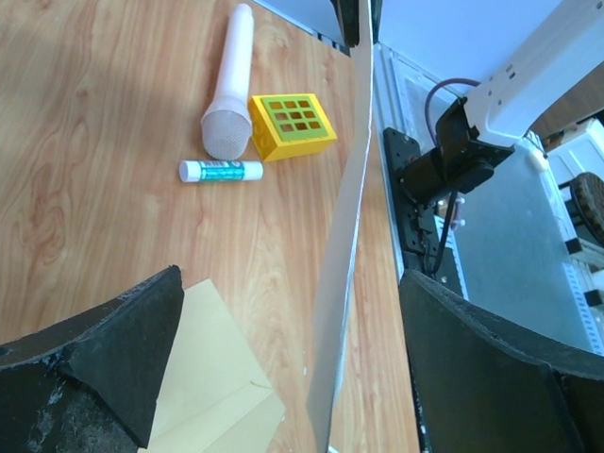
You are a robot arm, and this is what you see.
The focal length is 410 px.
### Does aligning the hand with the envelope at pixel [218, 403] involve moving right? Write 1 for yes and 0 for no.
0

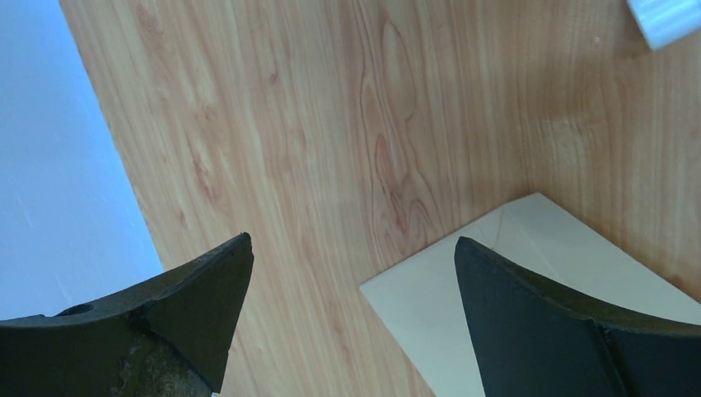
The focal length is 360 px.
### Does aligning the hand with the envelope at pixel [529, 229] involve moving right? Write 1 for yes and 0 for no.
1

